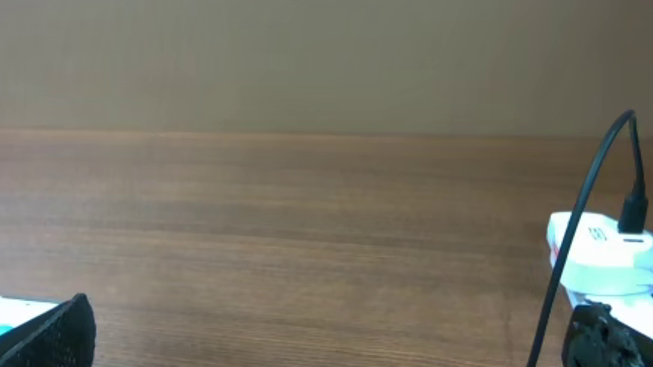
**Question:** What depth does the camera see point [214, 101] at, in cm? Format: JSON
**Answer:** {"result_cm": 65.7}

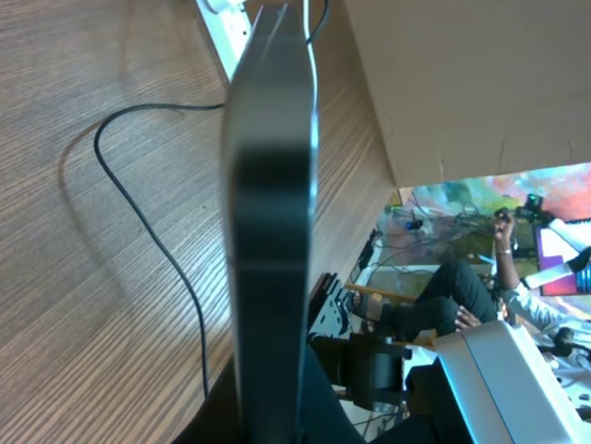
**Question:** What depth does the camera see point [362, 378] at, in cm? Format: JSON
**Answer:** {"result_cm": 48.1}

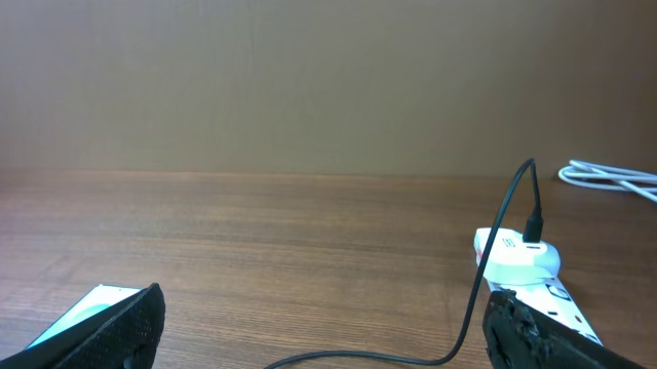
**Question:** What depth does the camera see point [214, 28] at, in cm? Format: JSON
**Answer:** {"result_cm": 56.6}

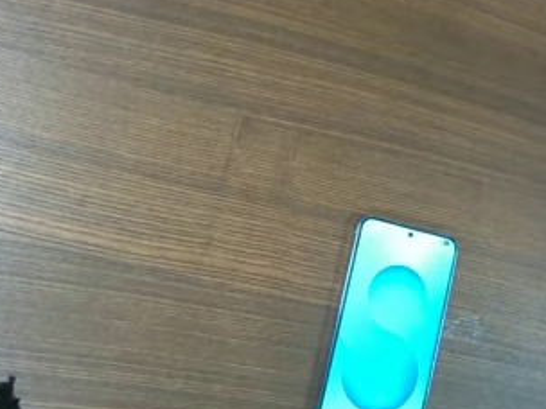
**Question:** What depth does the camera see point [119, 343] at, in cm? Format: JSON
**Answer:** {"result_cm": 34.1}

